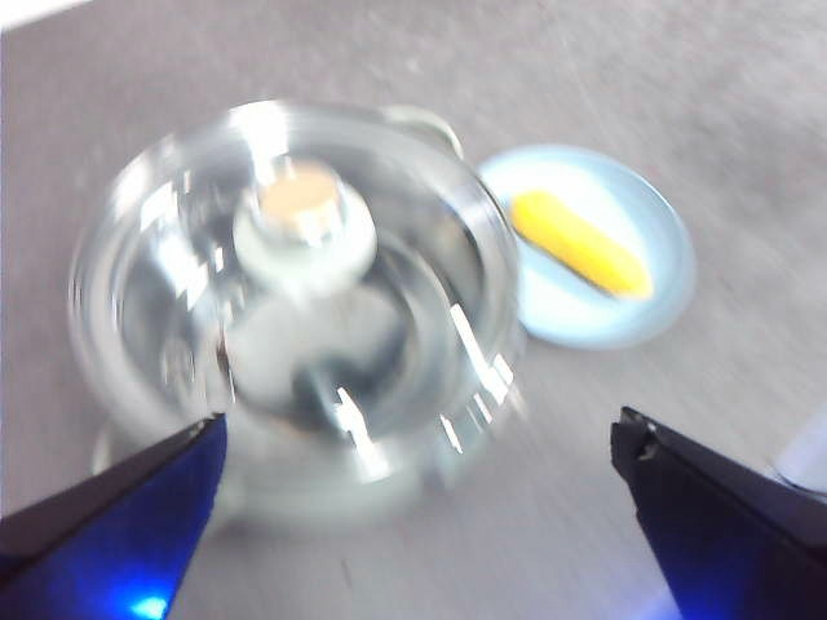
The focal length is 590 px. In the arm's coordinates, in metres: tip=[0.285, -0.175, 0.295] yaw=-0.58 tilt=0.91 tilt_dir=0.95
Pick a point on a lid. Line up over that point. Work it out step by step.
Lid: pixel (296, 258)
Where the gripper would land: (401, 588)
Offset right in the image ≈ -0.057 m
Offset up in the image ≈ 0.127 m
Image right, in the arm's axes = (cos(yaw), sin(yaw)) = (cos(-0.58), sin(-0.58)) = (0.836, -0.548)
Image up, in the arm's axes = (-sin(yaw), cos(yaw)) = (0.548, 0.836)
Move = offset right · image right + offset up · image up = -0.057 · (0.836, -0.548) + 0.127 · (0.548, 0.836) = (0.022, 0.137) m
Goal = tip + move = (0.285, -0.175) + (0.022, 0.137) = (0.307, -0.038) m
Distance to move = √(0.022² + 0.137²) = 0.139 m
Lined up before the move (within 0.02 m)? 0.139 ≥ 0.02, so no
